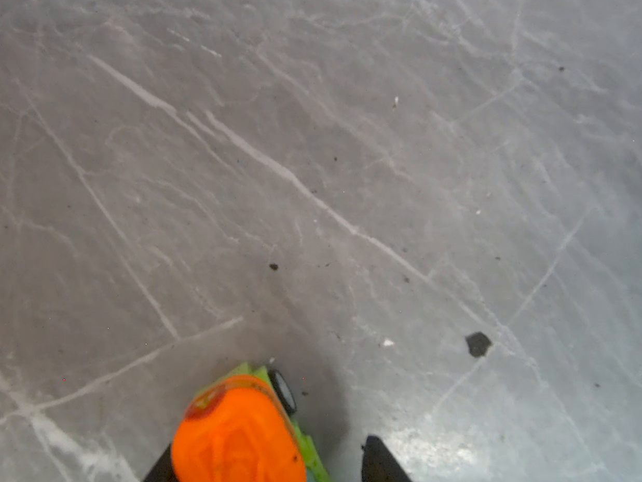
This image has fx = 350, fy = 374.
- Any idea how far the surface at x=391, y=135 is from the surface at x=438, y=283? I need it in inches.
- 1.8in
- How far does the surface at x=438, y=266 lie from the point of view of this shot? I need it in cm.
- 11.3cm
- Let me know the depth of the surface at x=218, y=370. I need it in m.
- 0.104m
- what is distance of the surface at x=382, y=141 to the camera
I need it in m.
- 0.113m
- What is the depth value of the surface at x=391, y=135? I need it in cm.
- 11.4cm
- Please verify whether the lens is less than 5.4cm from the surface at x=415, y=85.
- No
